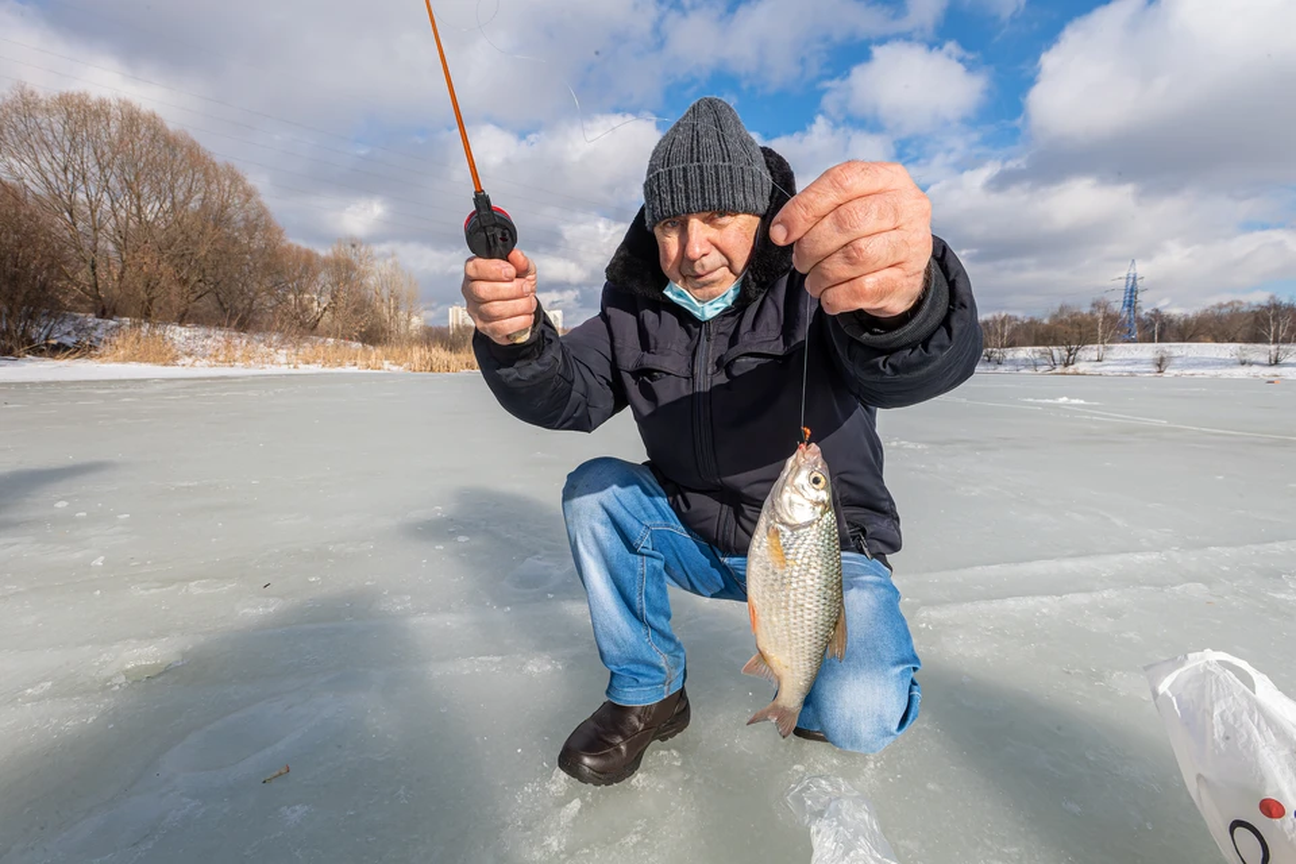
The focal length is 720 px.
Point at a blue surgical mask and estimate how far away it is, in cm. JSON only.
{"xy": [704, 307], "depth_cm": 139.8}
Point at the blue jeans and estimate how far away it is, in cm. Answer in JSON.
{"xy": [679, 558], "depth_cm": 138.2}
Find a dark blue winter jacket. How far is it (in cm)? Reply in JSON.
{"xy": [741, 380], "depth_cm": 135.5}
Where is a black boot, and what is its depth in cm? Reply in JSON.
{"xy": [621, 739], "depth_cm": 118.0}
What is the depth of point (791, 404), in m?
1.339
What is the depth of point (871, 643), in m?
1.191
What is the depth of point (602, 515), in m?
1.340
